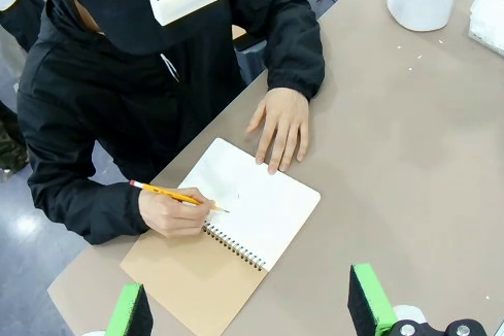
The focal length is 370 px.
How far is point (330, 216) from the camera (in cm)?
54.3
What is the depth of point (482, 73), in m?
0.561
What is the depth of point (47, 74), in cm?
55.1
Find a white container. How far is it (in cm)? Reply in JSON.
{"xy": [421, 3], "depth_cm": 57.5}
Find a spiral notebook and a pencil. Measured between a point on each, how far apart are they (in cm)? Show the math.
Spiral notebook: pixel (203, 276), depth: about 55.6 cm
Pencil: pixel (176, 196), depth: about 54.9 cm
Offset in the image plane: about 13.0 cm
Depth offset = 55.6 - 54.9 = 0.7 cm
Straight-line distance = sqrt(offset in the image plane^2 + depth offset^2) = sqrt(13.0^2 + 0.7^2) = 13.0 cm
